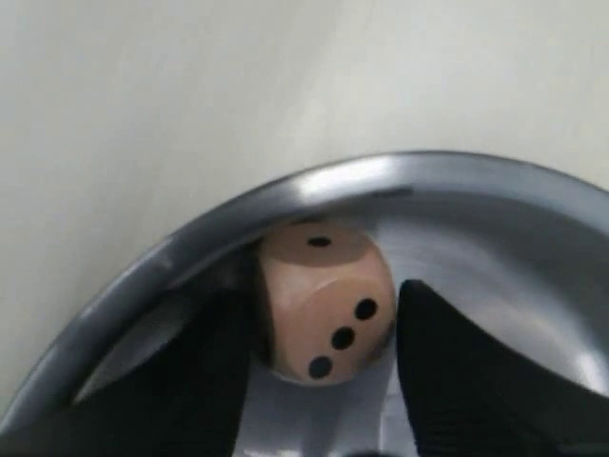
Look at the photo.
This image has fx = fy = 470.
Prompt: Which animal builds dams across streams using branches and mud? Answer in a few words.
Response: The beaver.

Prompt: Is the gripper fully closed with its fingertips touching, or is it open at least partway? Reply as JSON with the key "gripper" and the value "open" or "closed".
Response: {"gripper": "open"}

Prompt: Depth of the steel bowl at (381, 175) from the viewer (cm)? Use a full sentence.
Response: From the viewpoint of this photo, the steel bowl at (381, 175) is 10.0 cm away.

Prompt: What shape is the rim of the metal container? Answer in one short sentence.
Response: The visible part of the rim is curved, like part of a circle.

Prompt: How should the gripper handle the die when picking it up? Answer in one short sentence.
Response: Grip it gently but firmly on two opposite sides, then lift it straight up clear of the metal rim.

